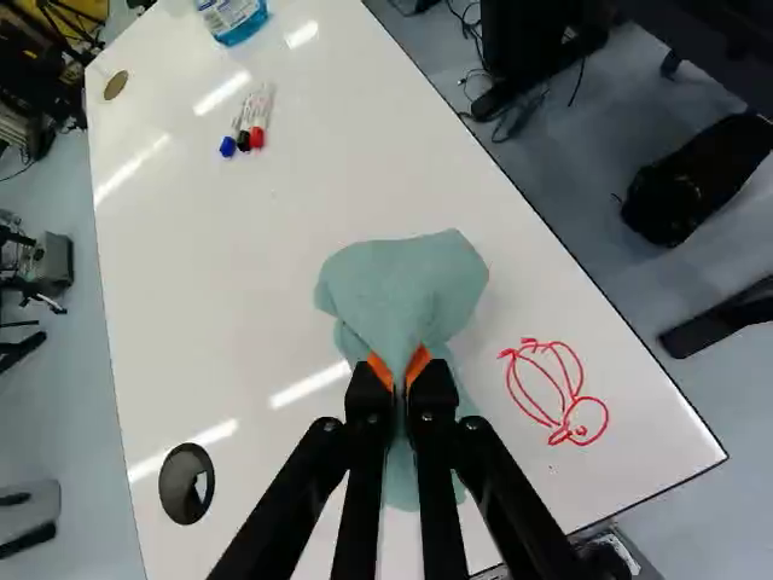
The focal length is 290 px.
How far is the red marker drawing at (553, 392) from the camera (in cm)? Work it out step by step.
Physical size ≈ 6.4 cm
Endpoints: (520, 411), (584, 375)
Apparent size = sqrt((584 - 520)^2 + (411 - 375)^2) = 73 px
Depth = focal length * physical size / apparent size = 290 * 6.4 / 73 = 25.4 cm
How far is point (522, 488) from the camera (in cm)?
9.7
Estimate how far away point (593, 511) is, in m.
0.230
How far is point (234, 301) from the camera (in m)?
0.385
